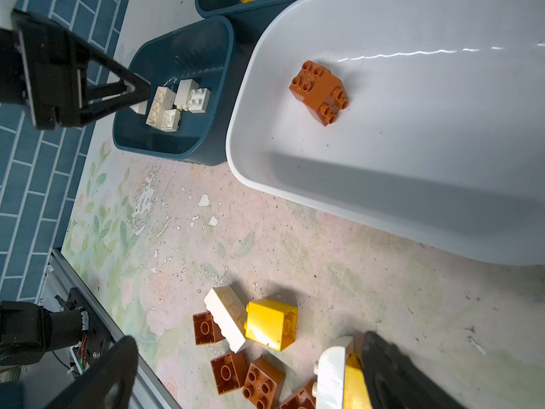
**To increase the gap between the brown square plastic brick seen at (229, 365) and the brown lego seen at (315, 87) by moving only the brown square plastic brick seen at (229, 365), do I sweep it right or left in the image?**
left

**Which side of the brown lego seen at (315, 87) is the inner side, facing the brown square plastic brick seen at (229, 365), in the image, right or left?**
left

